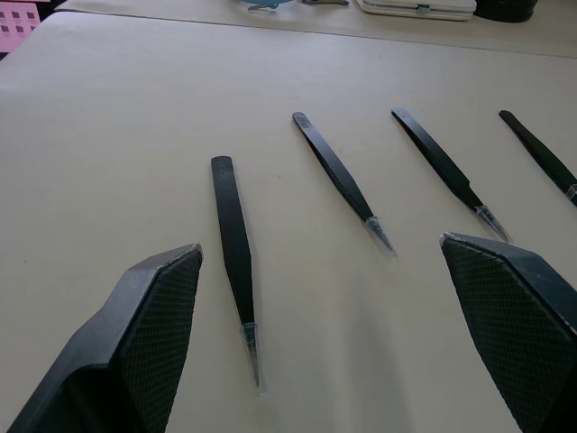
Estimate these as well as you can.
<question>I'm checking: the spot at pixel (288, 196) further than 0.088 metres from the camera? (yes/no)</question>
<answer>Yes</answer>
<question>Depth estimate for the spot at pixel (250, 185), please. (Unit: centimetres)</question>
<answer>18.2 centimetres</answer>
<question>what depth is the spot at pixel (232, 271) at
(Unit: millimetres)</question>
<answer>145 millimetres</answer>
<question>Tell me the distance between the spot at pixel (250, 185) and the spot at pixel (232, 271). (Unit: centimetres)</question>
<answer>5.3 centimetres</answer>
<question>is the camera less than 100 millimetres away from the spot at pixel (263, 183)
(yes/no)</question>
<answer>No</answer>
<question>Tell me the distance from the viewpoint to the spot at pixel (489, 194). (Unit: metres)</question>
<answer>0.195 metres</answer>
